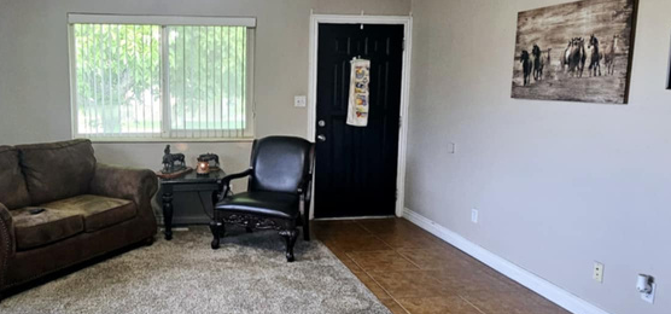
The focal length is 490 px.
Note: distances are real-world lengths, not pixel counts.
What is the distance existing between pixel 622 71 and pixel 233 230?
3021 millimetres

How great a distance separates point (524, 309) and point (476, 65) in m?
1.86

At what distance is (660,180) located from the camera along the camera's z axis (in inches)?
112

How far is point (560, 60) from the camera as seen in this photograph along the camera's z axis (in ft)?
11.1

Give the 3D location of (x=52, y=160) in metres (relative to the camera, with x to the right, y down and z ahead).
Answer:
(-2.27, 0.02, 3.57)

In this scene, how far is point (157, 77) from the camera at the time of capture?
171 inches

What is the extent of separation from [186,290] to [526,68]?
270cm

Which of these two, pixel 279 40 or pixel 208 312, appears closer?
pixel 208 312

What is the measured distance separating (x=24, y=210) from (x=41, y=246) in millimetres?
417

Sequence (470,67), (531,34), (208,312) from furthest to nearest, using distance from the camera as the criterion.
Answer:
(470,67), (531,34), (208,312)

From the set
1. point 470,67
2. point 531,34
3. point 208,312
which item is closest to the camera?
point 208,312

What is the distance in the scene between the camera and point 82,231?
3196 millimetres

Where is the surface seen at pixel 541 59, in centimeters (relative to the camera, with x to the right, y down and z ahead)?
(126, -63, 352)

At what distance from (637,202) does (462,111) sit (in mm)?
1627

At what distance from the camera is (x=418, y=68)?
5009 mm

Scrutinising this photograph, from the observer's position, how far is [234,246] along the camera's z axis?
13.2ft

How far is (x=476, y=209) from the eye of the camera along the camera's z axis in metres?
4.25

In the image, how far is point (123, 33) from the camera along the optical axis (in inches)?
164

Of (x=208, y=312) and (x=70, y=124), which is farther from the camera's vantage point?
(x=70, y=124)

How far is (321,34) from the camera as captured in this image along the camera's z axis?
484 centimetres

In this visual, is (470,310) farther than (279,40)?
No

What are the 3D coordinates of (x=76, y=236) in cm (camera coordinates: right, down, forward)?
(-181, 56, 316)

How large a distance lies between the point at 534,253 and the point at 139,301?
8.57 feet
